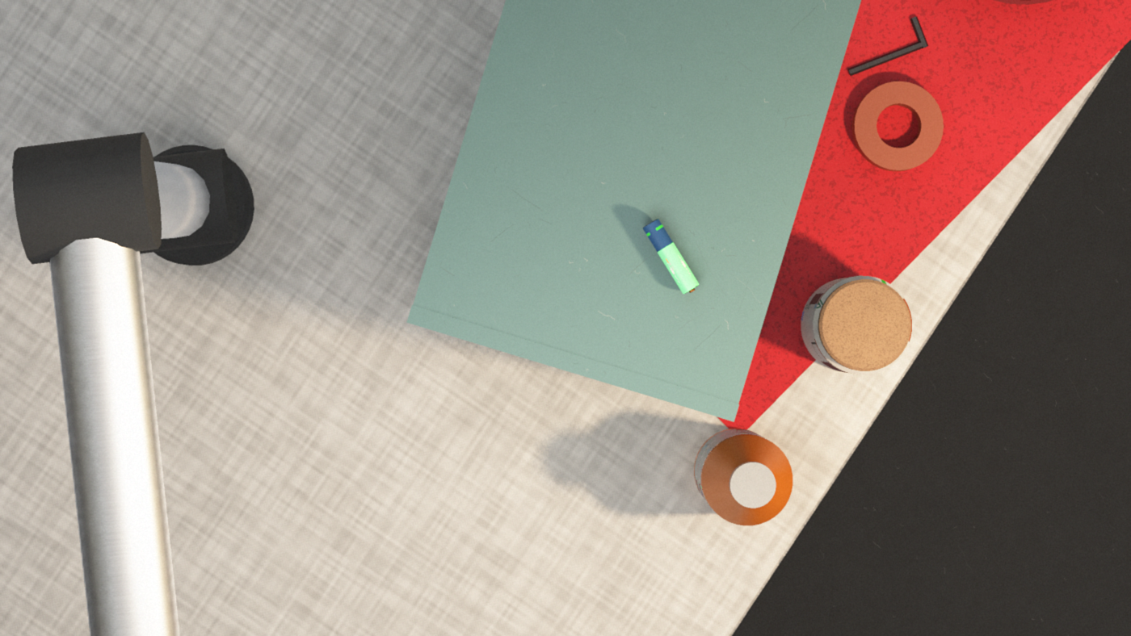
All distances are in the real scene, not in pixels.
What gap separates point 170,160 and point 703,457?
1.377 ft

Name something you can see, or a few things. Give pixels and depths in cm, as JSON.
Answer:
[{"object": "hex key", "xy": [896, 52], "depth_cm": 218.2}]

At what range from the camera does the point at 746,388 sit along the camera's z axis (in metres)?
2.187

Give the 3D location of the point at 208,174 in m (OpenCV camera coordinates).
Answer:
(-0.243, -0.098, 2.067)

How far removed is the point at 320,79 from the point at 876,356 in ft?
1.494

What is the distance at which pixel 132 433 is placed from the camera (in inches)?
66.13

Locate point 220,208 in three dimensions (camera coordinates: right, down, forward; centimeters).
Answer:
(-23.4, -7.4, 206.5)

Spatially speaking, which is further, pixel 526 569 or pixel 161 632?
pixel 526 569

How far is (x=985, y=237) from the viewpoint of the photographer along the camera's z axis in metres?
2.188

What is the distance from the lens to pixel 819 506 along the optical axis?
10.076 feet

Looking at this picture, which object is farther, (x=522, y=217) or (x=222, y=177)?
(x=222, y=177)

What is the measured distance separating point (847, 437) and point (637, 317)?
50.9 centimetres

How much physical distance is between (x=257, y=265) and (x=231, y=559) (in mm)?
213

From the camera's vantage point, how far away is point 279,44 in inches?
86.17

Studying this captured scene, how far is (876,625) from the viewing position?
307.1 centimetres

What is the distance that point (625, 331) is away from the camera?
1.713m

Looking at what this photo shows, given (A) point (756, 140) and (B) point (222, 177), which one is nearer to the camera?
(A) point (756, 140)

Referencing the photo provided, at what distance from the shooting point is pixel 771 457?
6.668 feet
